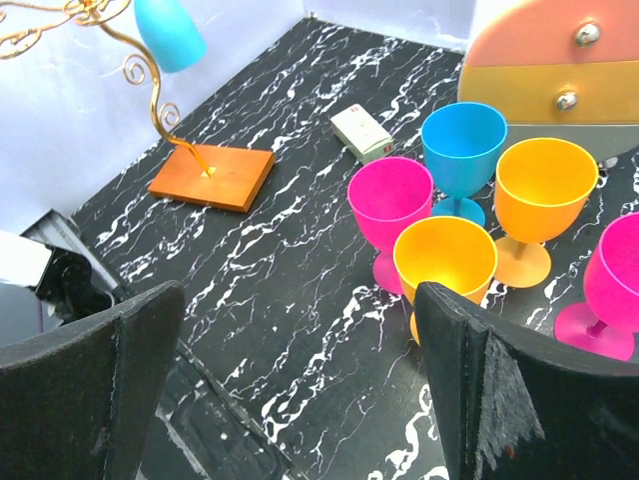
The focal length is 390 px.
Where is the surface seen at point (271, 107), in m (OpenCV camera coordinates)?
(-0.098, -0.271, 0.782)

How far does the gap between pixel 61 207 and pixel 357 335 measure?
662 millimetres

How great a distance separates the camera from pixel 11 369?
0.063 m

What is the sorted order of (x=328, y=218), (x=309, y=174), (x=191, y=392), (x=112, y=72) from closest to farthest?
1. (x=191, y=392)
2. (x=328, y=218)
3. (x=309, y=174)
4. (x=112, y=72)

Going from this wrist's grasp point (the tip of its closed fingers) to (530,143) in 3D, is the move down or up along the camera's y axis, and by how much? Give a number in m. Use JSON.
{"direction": "up", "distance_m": 0.113}

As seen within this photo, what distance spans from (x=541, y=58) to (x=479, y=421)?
44.0 cm

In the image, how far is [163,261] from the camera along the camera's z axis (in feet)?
2.076

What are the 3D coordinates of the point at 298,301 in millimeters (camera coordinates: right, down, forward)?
(-30, 78, 533)

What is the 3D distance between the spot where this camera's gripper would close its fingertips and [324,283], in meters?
0.390

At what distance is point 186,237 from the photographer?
0.649m

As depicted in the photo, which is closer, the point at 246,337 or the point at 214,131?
the point at 246,337

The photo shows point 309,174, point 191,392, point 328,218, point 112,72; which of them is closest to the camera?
point 191,392

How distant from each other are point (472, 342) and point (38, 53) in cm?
80.7

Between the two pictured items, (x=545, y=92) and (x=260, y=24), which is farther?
(x=260, y=24)

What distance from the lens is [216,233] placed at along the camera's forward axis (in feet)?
2.088

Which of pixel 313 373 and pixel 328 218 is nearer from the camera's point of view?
pixel 313 373

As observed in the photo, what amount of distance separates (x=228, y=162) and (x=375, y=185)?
0.355m

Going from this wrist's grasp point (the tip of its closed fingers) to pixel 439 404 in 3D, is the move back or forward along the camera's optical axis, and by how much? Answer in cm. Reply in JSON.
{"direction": "back", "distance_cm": 2.8}

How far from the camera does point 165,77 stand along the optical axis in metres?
0.799

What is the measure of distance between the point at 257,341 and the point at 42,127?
557mm

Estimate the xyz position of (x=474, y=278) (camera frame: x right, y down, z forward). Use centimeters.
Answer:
(14.5, 3.3, 36.9)

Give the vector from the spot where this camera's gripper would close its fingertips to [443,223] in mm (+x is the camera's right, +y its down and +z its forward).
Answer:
(120, -35, 208)

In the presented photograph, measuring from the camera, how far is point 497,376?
0.086m

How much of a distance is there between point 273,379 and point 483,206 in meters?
0.364

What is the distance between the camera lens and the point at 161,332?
0.123m

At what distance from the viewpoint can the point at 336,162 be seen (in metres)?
0.656

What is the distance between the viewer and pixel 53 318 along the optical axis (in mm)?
639
